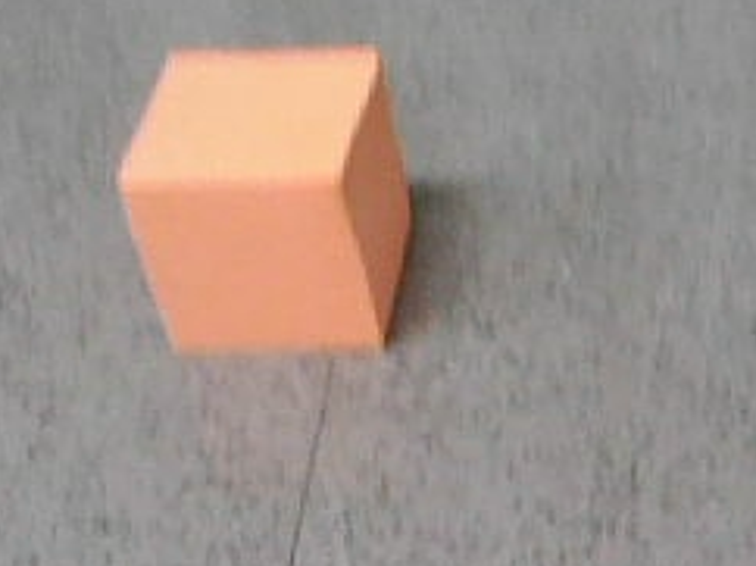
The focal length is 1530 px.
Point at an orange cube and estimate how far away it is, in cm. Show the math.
Pixel: (267, 198)
Endpoints: (260, 51), (271, 351)
Apparent size = √((271 - 260)² + (351 - 51)²) = 300 px
Actual size ≈ 8.4 cm
Depth = focal length × actual size / apparent size = 1530 × 8.4 / 300 = 42.8 cm
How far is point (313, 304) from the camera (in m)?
0.42
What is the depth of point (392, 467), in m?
0.40
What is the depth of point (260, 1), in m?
0.57
